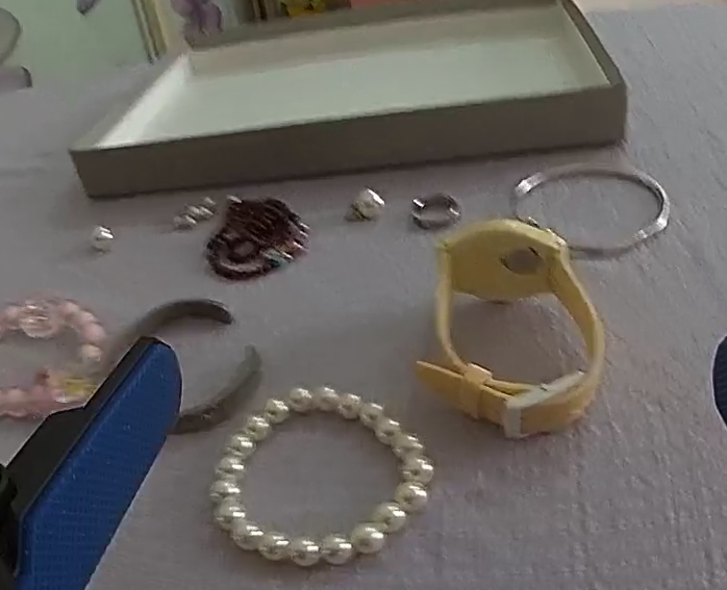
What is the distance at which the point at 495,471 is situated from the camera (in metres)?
0.193

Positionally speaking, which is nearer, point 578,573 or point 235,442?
point 578,573

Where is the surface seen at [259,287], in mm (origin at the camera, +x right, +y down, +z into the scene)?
(-46, -2, 287)

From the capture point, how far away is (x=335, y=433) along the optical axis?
217mm

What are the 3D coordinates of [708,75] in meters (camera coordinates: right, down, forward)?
(0.226, -0.137, 0.359)

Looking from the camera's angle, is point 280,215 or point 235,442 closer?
point 235,442

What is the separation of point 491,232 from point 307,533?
12.0 centimetres

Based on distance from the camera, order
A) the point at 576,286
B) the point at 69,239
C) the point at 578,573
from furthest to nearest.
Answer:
the point at 69,239 > the point at 576,286 > the point at 578,573

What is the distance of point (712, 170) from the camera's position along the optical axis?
0.925 feet

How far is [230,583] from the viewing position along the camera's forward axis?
0.180 m

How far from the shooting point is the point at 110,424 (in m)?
0.092

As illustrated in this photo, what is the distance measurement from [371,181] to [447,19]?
0.711ft

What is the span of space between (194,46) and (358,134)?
27.1cm

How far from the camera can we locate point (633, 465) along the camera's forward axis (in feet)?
0.595

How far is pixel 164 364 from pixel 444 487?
0.366 feet

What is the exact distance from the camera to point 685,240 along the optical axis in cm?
25.0

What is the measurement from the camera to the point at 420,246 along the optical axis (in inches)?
11.31

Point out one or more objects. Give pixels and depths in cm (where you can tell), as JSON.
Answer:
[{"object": "grey tray", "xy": [347, 146], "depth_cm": 33.2}, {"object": "yellow watch", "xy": [519, 323], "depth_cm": 23.9}, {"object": "pink bead bracelet", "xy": [29, 354]}, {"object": "dark red bead strand", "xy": [255, 236]}, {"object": "grey metal cuff", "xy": [206, 364], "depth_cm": 25.4}, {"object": "ring", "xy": [435, 210]}]
